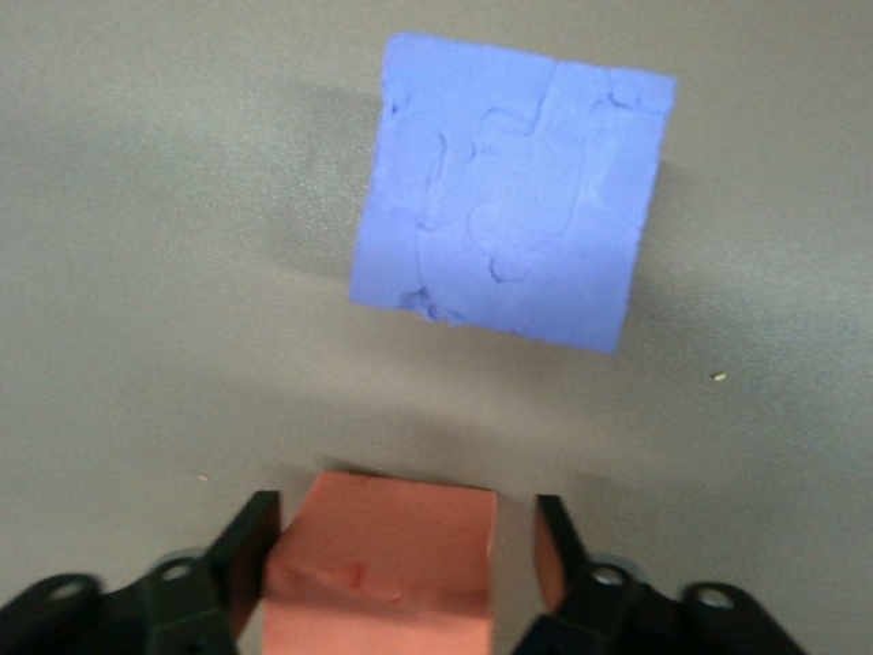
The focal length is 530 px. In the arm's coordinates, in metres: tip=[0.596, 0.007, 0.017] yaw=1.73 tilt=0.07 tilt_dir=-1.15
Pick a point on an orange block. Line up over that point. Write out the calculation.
Orange block: at (379, 566)
Spot straight below the gripper: (407, 533)
Offset right in the picture ≈ -0.004 m
Offset up in the picture ≈ 0.003 m
Picture right, in the arm's axes = (cos(yaw), sin(yaw)) = (cos(1.73), sin(1.73)) = (-0.159, 0.987)
Picture up, in the arm's axes = (-sin(yaw), cos(yaw)) = (-0.987, -0.159)
Move = offset right × picture right + offset up × picture up = -0.004 × (-0.159, 0.987) + 0.003 × (-0.987, -0.159) = (-0.002, -0.004) m
New position = tip + move = (0.596, 0.007) + (-0.002, -0.004) = (0.594, 0.003) m
Length of the move = √((-0.002)² + (-0.004)²) = 0.004 m
Lined up to begin with (within 0.02 m)? 0.004 < 0.02, so yes
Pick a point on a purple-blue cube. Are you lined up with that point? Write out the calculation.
Purple-blue cube: at (516, 163)
Spot straight below the gripper: (407, 533)
Offset right in the picture ≈ 0.032 m
Offset up in the picture ≈ 0.103 m
Picture right, in the arm's axes = (cos(yaw), sin(yaw)) = (cos(1.73), sin(1.73)) = (-0.159, 0.987)
Picture up, in the arm's axes = (-sin(yaw), cos(yaw)) = (-0.987, -0.159)
Move = offset right × picture right + offset up × picture up = 0.032 × (-0.159, 0.987) + 0.103 × (-0.987, -0.159) = (-0.107, 0.015) m
New position = tip + move = (0.596, 0.007) + (-0.107, 0.015) = (0.489, 0.022) m
Length of the move = √((-0.107)² + 0.015²) = 0.108 m
Lined up (within 0.02 m)? 0.108 ≥ 0.02, so no
